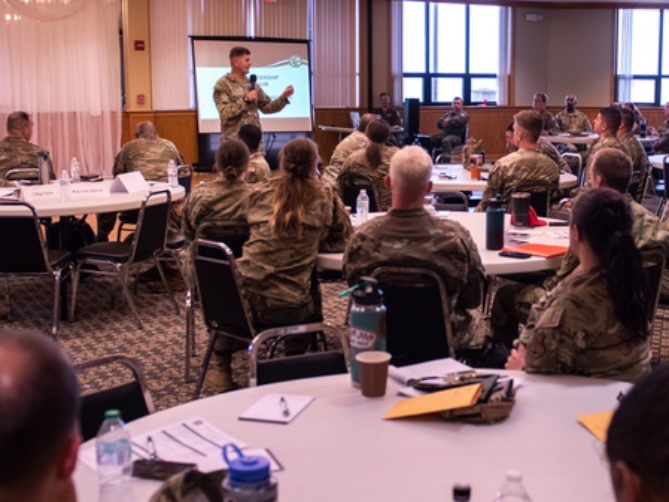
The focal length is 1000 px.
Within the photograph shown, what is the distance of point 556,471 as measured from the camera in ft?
7.61

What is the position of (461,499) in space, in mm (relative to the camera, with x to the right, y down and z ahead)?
(239, 467, 1866)

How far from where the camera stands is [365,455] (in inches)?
96.6

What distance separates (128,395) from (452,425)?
91 centimetres

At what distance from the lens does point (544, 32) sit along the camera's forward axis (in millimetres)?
18389

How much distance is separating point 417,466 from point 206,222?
12.6 ft

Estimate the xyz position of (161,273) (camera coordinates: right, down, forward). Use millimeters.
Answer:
(-1295, 166, 7804)

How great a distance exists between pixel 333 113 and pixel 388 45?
64.8 inches

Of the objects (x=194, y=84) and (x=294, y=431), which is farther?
(x=194, y=84)

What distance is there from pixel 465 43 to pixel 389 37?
5.30 ft

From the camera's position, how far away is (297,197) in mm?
5023

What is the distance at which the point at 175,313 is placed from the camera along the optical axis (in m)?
7.41

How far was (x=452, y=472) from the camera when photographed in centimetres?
233

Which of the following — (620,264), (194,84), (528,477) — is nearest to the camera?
(528,477)

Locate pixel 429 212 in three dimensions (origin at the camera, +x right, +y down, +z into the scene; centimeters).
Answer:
(43, -17, 443)

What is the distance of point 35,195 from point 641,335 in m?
5.61

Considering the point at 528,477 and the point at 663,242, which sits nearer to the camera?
the point at 528,477

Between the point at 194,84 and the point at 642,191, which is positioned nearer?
the point at 642,191

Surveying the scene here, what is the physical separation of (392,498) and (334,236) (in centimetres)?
312

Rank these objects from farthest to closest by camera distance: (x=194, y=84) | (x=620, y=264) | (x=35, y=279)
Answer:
(x=194, y=84) > (x=35, y=279) > (x=620, y=264)

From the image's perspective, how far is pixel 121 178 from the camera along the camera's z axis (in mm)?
7828

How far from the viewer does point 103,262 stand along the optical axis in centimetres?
697

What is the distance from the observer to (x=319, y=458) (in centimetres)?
245
